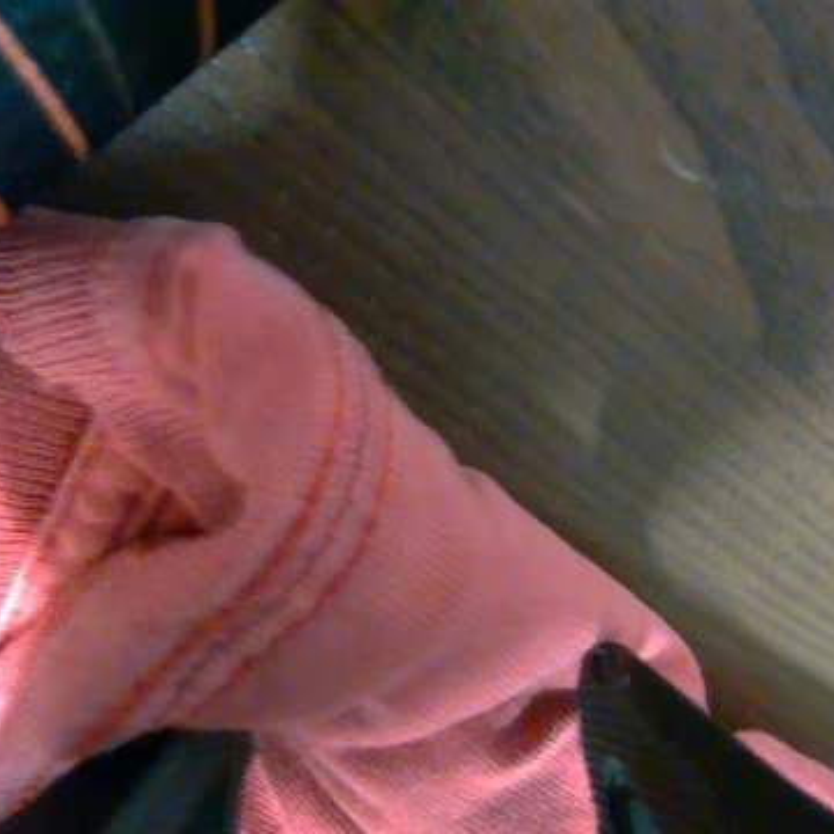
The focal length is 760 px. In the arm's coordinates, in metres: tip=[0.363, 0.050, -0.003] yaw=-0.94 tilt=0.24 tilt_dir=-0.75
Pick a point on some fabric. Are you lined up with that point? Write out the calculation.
Fabric: pixel (200, 547)
Going straight down, the gripper lands at: (405, 684)
Error right in the image ≈ -0.022 m
Error up in the image ≈ 0.026 m
Image right, in the arm's axes = (cos(yaw), sin(yaw)) = (cos(-0.94), sin(-0.94)) = (0.590, -0.808)
Image up, in the arm's axes = (-sin(yaw), cos(yaw)) = (0.808, 0.590)
Move = error right · image right + error up · image up = -0.022 · (0.590, -0.808) + 0.026 · (0.808, 0.590) = (0.008, 0.033) m
Target = tip + move = (0.363, 0.050) + (0.008, 0.033) = (0.371, 0.083) m
Length of the move = √(0.008² + 0.033²) = 0.034 m
Lined up (within 0.02 m)? 0.034 ≥ 0.02, so no
